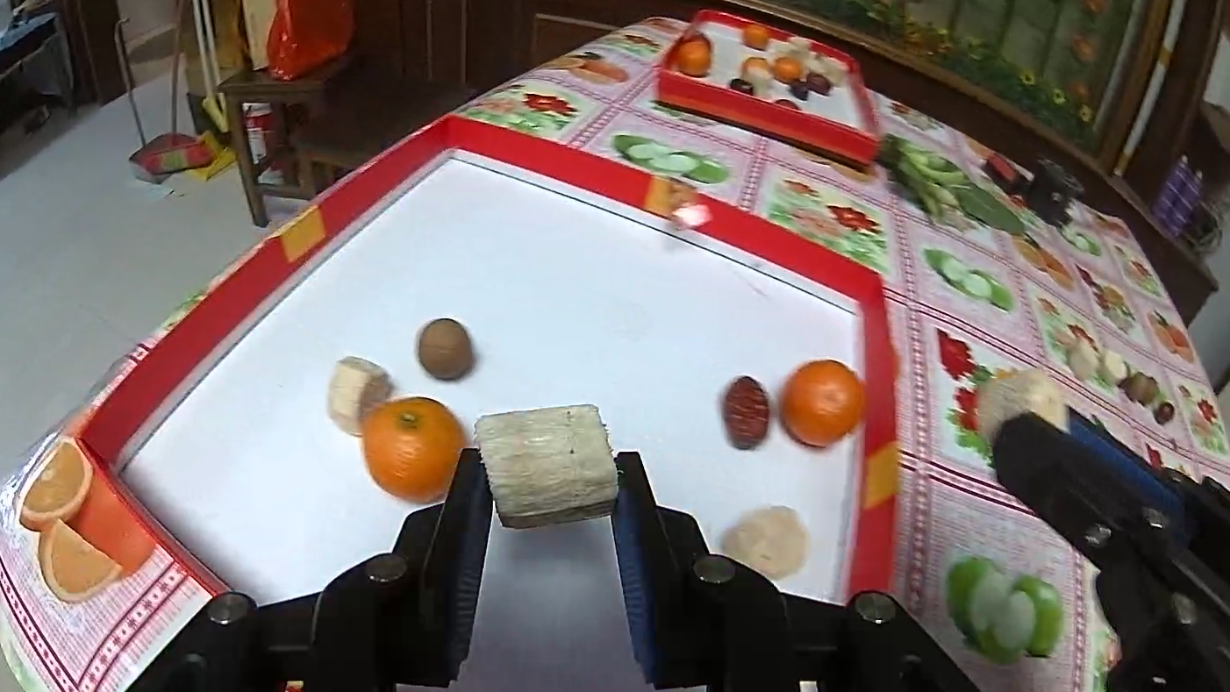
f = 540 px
What distance is the orange near <412, 438> from the camera at? No need to be exact. Tell me briefly.
=> Depth: 0.15 m.
Please report the distance between the lens and the red-rimmed white tray near <548, 245>. No need to be exact. Tell me briefly.
=> Its depth is about 0.27 m.
Depth estimate for the brown round fruit near <446, 347>, please. No need to be exact. Tell me briefly.
=> Roughly 0.19 m.
Ignore everything else; how wide is the brown round fruit near <446, 347>? No need to be exact. Tell me briefly.
=> Something like 0.02 m.
What's the length of the vector from the brown round fruit near <446, 347> to the red-rimmed white tray near <548, 245>? No need to be exact. Tell me briefly.
=> Looks like 0.10 m.
